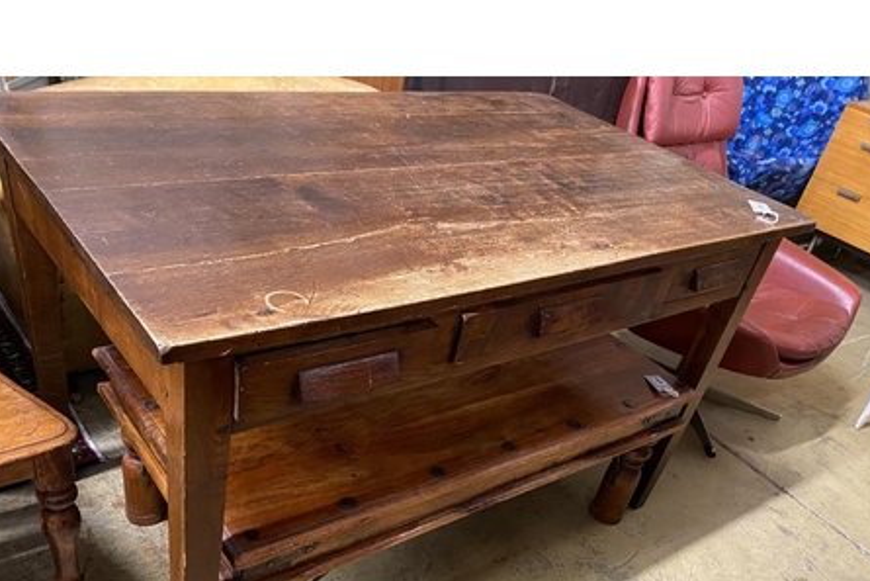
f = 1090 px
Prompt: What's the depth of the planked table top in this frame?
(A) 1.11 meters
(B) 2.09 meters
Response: (B)

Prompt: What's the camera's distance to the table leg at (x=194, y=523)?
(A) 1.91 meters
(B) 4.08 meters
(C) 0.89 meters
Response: (A)

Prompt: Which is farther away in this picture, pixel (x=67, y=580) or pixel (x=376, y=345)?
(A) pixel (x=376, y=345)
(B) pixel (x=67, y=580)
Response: (B)

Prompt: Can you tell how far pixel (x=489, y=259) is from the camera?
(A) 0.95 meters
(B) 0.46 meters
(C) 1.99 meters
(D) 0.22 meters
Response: (C)

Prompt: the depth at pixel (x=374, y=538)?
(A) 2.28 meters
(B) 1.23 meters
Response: (A)

